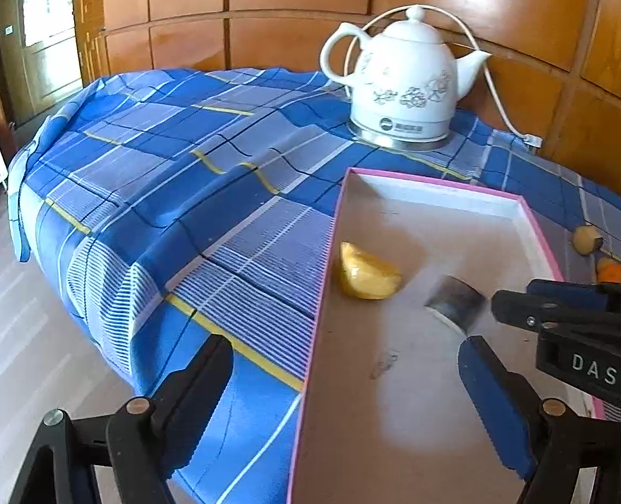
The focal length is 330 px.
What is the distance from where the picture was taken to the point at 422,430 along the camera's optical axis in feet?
0.53

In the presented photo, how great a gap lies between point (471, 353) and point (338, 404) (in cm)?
10.3

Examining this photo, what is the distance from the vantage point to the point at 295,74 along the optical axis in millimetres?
647

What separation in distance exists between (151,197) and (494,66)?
21.95 inches

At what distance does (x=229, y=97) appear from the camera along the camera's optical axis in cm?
57.0

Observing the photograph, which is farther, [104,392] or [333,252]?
[104,392]

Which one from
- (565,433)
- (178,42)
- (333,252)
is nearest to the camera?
(565,433)

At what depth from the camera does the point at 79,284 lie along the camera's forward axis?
268mm

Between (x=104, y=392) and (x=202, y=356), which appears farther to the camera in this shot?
(x=104, y=392)

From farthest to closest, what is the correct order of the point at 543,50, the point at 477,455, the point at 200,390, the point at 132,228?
the point at 543,50
the point at 132,228
the point at 477,455
the point at 200,390

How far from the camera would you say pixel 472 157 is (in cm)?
41.5

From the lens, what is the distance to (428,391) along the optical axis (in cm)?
18.1

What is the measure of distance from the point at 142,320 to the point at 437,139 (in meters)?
0.42

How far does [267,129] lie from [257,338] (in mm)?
312

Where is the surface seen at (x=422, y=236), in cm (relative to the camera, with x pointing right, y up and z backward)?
(10.1, 1.4, -28.4)

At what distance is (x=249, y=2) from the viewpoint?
59.3 centimetres

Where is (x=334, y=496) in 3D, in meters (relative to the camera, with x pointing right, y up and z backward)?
(0.009, -0.129, -0.138)

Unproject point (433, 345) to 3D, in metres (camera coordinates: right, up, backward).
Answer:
(0.082, -0.064, -0.204)

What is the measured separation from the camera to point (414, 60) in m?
0.34

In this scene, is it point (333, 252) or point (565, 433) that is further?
point (333, 252)

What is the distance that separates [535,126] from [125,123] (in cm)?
75.0

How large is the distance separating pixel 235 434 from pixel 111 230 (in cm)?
21.8

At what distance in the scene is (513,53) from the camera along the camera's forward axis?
0.40 metres
